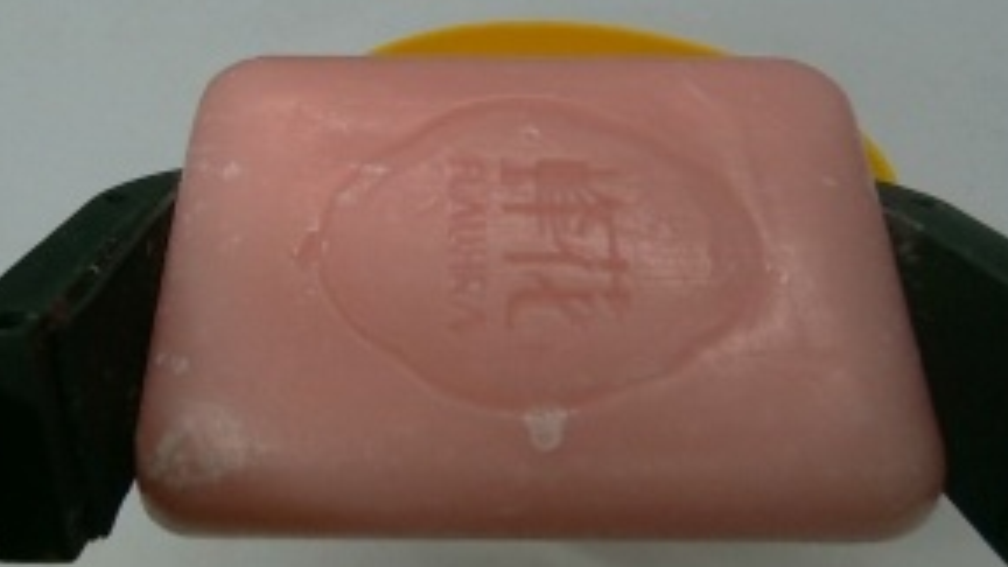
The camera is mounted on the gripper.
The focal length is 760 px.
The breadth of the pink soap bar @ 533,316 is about 0.048 metres.
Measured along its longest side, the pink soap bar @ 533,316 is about 0.074 metres.
